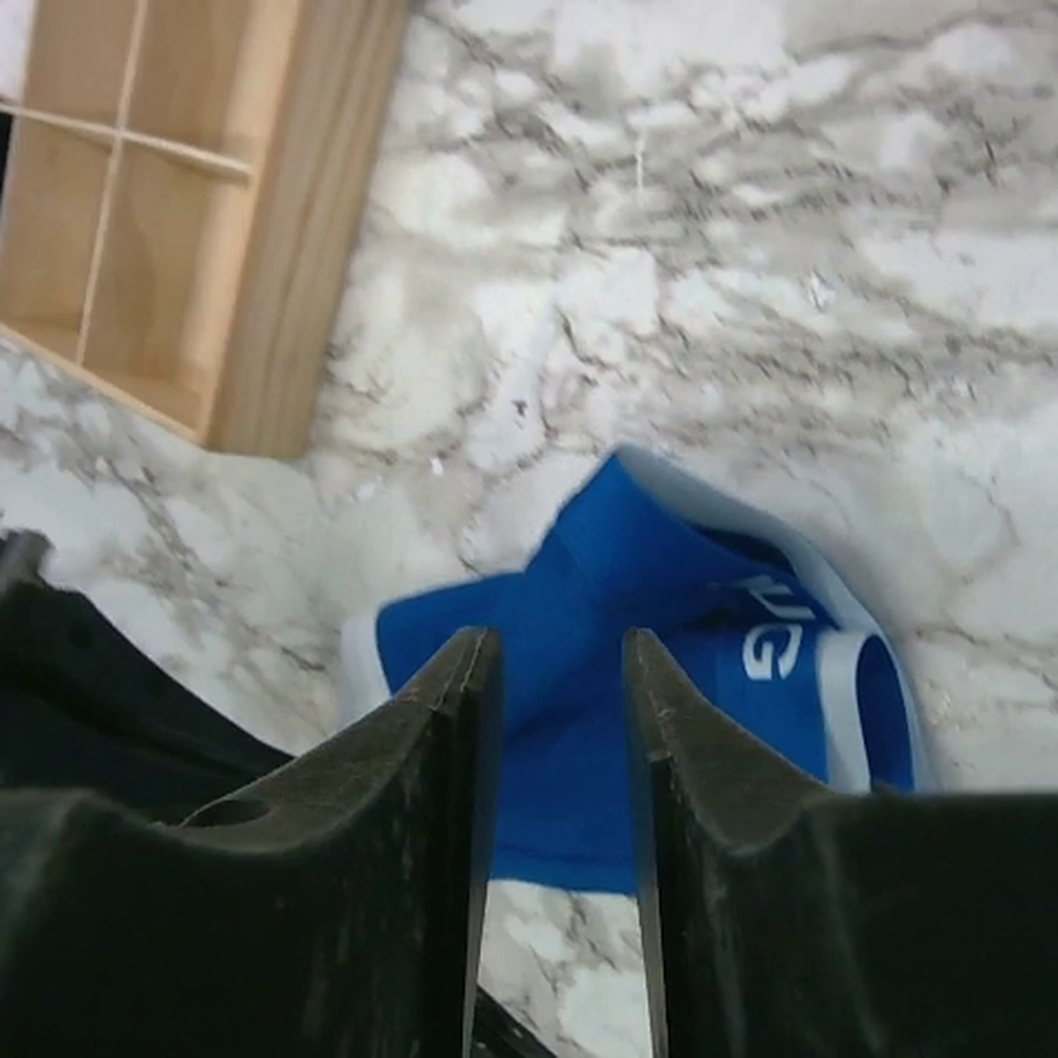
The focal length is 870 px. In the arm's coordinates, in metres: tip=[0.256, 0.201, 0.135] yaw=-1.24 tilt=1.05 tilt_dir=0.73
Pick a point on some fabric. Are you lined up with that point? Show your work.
Fabric: at (752, 649)
Going straight down, the gripper lands at: (788, 621)
Gap right in the image ~ -0.010 m
Gap up in the image ~ -0.007 m
Image right, in the arm's axes = (cos(yaw), sin(yaw)) = (cos(-1.24), sin(-1.24)) = (0.325, -0.946)
Image up, in the arm's axes = (-sin(yaw), cos(yaw)) = (0.946, 0.325)
Move = gap right * image right + gap up * image up = -0.010 * (0.325, -0.946) + (-0.007) * (0.946, 0.325) = (-0.010, 0.007) m
Goal = tip + move = (0.256, 0.201) + (-0.010, 0.007) = (0.246, 0.208) m
Length of the move = sqrt((-0.010)**2 + 0.007**2) = 0.012 m
Lined up (within 0.02 m)? 0.012 < 0.02, so yes
